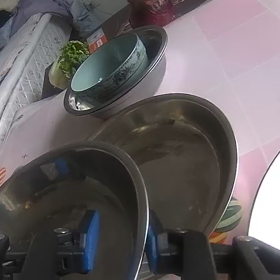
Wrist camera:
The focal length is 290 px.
| camera-to-surface at 107,85 distance (cm) | 35 |
| the surface at 219,89 distance from lens (cm) | 31 |
| the surface at 271,166 z distance from camera (cm) | 18 |
| the surface at 221,28 depth from viewpoint (cm) | 38 |
| less depth (the surface at 82,9 vs the surface at 45,50) | surface at 45,50 |
| camera-to-surface at 242,104 distance (cm) | 28 |
